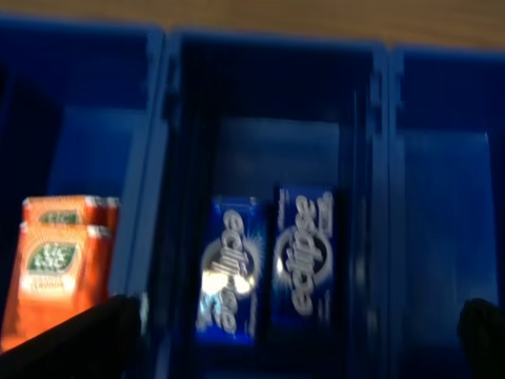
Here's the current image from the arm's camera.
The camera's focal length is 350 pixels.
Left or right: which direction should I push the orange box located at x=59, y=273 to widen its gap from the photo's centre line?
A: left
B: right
A
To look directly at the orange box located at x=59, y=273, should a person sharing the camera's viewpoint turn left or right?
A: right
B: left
B
